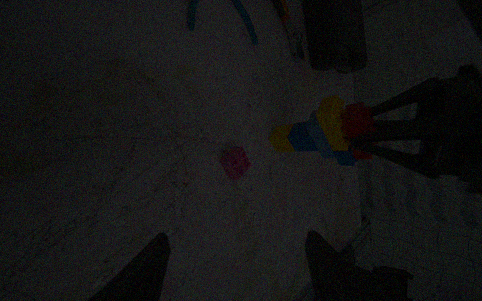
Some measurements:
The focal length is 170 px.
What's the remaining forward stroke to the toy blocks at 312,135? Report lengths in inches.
~6.2 inches

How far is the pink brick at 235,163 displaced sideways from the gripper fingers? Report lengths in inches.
left 0.1 inches

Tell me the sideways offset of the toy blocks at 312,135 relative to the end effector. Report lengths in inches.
right 4.2 inches

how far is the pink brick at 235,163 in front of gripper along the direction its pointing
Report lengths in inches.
~5.0 inches

